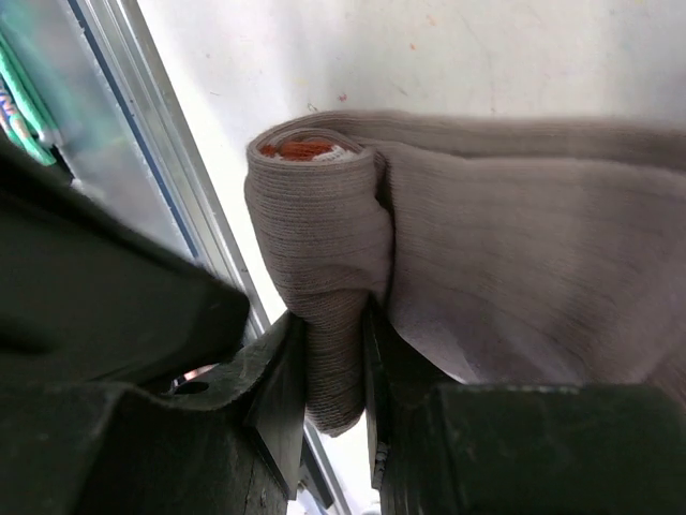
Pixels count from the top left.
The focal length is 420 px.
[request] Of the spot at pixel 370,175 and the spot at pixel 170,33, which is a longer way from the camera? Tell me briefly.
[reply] The spot at pixel 170,33, by depth.
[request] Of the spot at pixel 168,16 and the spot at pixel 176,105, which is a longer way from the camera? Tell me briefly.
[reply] The spot at pixel 176,105, by depth.
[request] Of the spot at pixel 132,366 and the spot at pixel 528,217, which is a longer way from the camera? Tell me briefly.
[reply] The spot at pixel 528,217, by depth.
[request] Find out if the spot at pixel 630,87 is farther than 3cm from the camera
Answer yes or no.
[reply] Yes.
